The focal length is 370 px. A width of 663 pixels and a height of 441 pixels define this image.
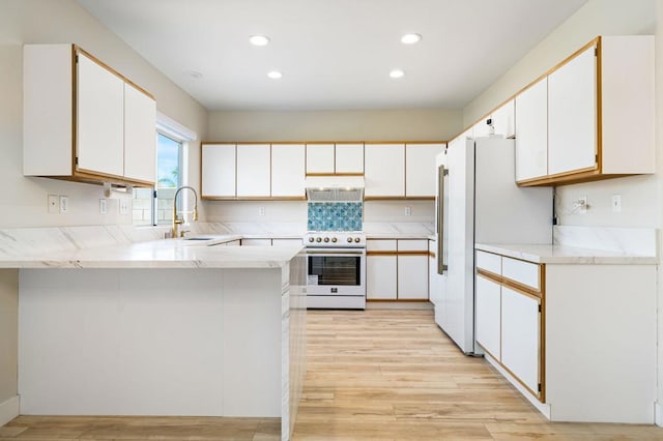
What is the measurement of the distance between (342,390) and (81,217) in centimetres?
209

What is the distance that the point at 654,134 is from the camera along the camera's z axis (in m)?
2.01

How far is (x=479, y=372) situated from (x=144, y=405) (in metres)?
2.16

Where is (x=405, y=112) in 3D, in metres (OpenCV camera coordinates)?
(1.01, -1.47, 5.09)

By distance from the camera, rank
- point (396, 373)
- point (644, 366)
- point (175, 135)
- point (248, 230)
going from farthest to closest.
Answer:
point (248, 230), point (175, 135), point (396, 373), point (644, 366)

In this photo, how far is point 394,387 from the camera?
2.41 metres

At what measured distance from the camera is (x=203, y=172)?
4.87m

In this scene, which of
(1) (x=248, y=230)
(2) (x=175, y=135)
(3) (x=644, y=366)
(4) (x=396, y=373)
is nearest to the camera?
(3) (x=644, y=366)

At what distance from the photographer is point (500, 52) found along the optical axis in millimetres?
3322

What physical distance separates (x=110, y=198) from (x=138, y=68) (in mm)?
1255

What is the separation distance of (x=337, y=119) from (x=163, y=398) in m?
4.00

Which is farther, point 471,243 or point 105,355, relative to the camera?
point 471,243

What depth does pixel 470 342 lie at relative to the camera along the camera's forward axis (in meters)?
2.97

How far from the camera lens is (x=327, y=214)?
5.18 meters

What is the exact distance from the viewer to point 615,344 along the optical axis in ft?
6.55

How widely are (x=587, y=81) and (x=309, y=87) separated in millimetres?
2802

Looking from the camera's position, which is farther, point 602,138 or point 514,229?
point 514,229

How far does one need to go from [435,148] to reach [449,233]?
5.83 ft

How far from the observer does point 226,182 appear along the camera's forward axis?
15.9 ft

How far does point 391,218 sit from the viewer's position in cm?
514

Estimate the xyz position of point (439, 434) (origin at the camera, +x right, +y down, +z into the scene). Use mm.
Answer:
(550, 1087, 1904)

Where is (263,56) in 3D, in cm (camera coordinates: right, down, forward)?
(-62, -149, 340)
